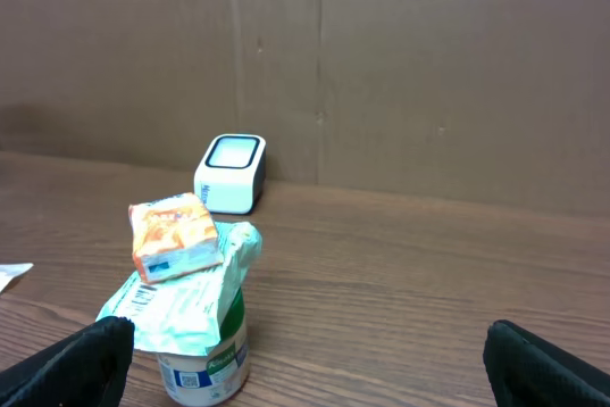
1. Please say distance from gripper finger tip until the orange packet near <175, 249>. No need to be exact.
about 6 inches
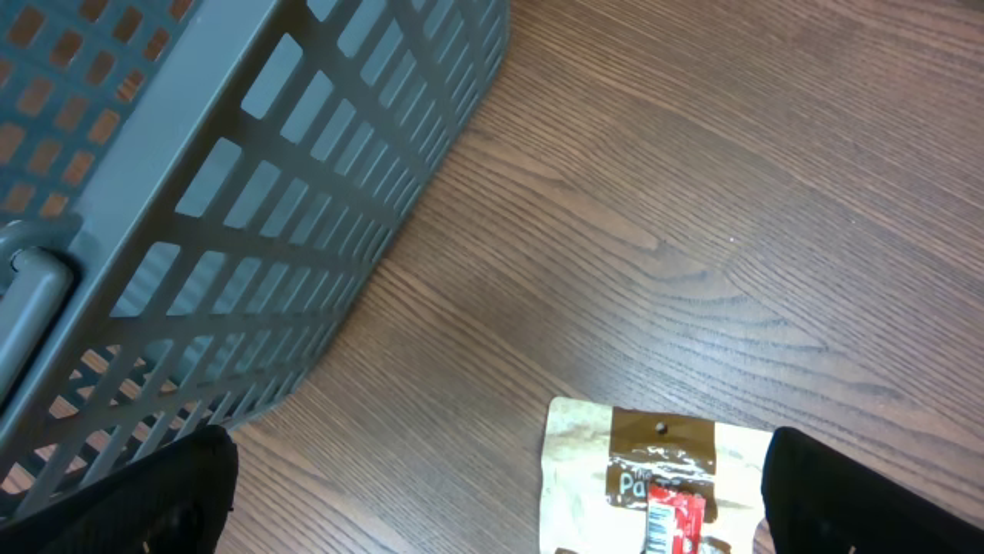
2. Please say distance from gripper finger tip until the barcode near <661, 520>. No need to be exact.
about 11 inches
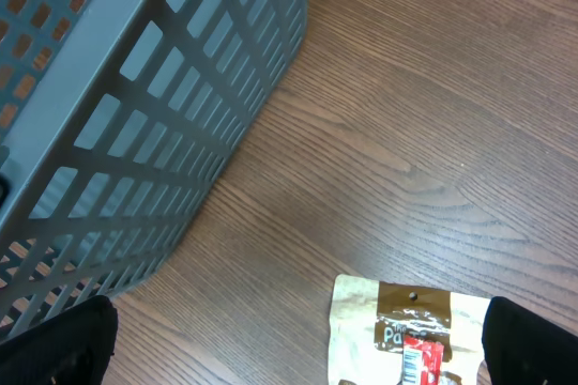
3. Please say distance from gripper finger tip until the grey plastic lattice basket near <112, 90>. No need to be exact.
about 5 inches
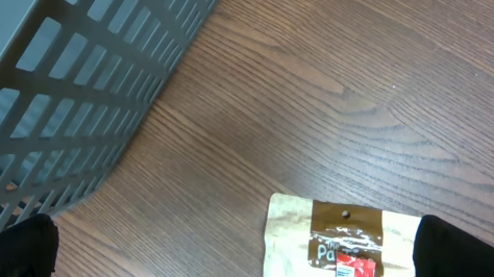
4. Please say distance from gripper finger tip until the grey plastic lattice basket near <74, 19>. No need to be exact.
about 5 inches
